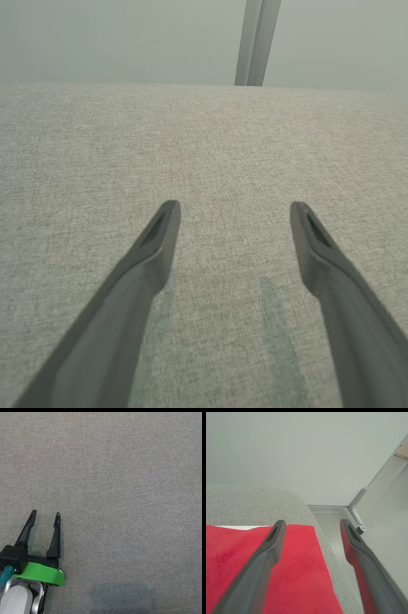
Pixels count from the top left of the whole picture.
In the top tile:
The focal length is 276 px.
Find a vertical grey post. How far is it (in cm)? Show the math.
Pixel: (257, 40)
Edges: (241, 39), (271, 45)
Span in pixels = sqrt((271 - 241)^2 + (45 - 39)^2) = 31 px
Actual span: about 6.9 cm
Distance from the camera = focal length * actual span / span in pixels = 276 * 6.9 / 31 = 61.4 cm
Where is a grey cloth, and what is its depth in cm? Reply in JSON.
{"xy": [31, 170], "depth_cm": 16.3}
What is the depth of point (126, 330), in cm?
6.3
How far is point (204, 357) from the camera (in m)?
0.104
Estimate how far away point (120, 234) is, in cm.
13.8
